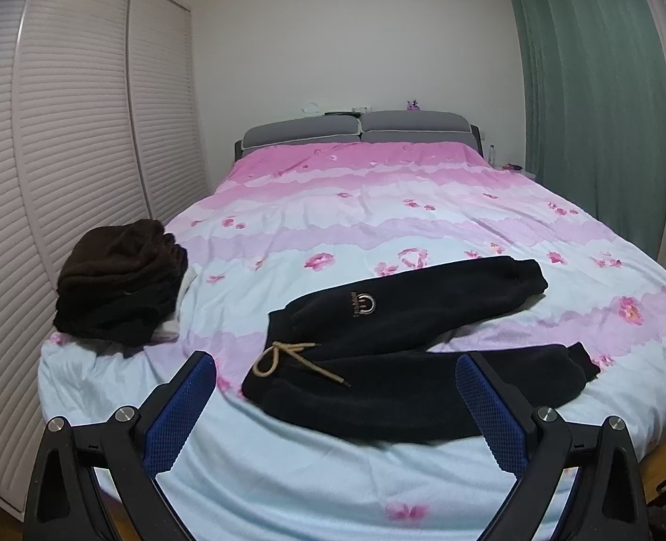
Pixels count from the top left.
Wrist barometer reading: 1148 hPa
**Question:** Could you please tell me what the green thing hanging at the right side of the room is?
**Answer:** It is a curtain.

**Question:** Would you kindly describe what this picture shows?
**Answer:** A pair of black trousers is laid out on a bed with a pink, white and blue floral cover, with a pile of dark folded clothes to the left and two gripper jaws in the foreground.

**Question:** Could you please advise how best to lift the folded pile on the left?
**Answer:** Support it from underneath, keeping it level.

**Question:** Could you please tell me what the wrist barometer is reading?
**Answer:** The wrist barometer reads 1148 hPa.

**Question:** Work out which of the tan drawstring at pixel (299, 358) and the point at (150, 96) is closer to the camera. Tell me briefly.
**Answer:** The tan drawstring at pixel (299, 358) is nearer the lens.

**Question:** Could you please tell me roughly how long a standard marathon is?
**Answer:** A standard marathon is about 42.2 kilometres long.

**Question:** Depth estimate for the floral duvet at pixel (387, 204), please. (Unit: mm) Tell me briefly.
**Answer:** Close to 868 millimeters.

